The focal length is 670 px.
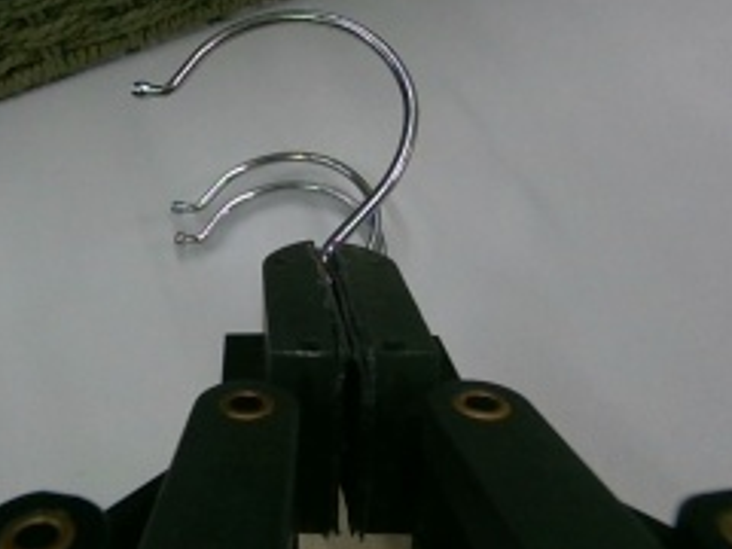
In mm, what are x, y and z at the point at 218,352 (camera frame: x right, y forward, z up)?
(-35, 153, -18)

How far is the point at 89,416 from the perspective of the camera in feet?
0.47

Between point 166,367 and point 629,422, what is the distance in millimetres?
100

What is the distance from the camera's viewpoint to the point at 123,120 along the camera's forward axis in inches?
7.48

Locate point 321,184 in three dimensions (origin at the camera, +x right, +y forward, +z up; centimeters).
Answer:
(-1.2, 17.5, 2.4)

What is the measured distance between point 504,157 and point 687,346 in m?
0.06

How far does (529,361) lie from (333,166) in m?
0.07

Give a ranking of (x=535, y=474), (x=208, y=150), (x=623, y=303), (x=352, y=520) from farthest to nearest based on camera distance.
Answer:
(x=208, y=150), (x=623, y=303), (x=352, y=520), (x=535, y=474)

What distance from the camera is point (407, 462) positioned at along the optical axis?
0.265 feet

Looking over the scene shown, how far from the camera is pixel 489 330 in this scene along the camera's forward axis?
0.510ft

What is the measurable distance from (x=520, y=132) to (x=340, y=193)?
5.2 centimetres

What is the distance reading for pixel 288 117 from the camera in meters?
0.19

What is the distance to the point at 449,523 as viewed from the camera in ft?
0.23

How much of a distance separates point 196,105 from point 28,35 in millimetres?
53

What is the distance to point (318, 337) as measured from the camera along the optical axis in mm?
82

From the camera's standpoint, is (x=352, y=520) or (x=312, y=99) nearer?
(x=352, y=520)

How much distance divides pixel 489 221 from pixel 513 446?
4.26 inches

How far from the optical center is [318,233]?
0.555ft

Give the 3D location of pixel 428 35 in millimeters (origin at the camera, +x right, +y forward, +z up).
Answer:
(18, 204, 73)

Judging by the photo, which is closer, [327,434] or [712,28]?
[327,434]

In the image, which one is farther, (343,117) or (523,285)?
(343,117)

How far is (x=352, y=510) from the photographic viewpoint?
8.4cm

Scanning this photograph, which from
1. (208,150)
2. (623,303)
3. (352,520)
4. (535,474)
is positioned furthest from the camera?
(208,150)
